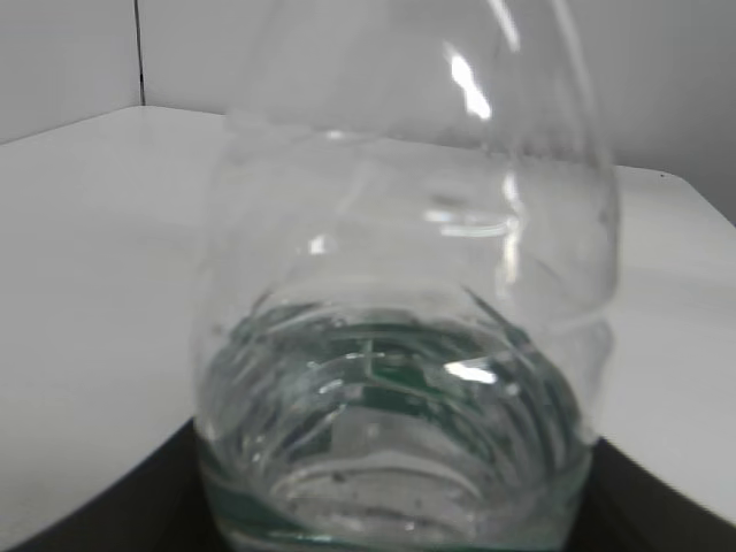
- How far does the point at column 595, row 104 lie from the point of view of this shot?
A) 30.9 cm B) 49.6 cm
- B
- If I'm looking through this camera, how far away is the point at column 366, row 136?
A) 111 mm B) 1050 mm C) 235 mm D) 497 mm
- D
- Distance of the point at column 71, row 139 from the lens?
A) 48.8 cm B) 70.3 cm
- A
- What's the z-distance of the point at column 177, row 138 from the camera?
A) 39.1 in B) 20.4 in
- B
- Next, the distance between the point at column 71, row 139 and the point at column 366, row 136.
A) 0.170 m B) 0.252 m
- B
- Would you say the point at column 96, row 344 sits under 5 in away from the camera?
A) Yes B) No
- B
